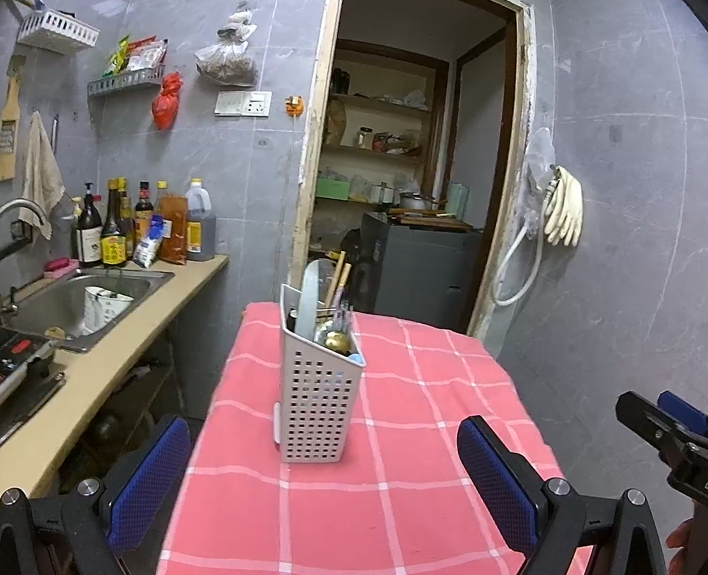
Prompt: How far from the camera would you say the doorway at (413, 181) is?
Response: Approx. 215.0 centimeters.

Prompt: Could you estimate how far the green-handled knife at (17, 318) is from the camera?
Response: I'd need a view that shows the green-handled knife, and this one doesn't.

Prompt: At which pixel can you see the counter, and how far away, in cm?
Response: (82, 370), 34.7 centimeters

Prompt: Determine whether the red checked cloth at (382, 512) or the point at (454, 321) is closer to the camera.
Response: The red checked cloth at (382, 512).

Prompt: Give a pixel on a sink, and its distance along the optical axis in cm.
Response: (82, 297), 67.3 centimeters

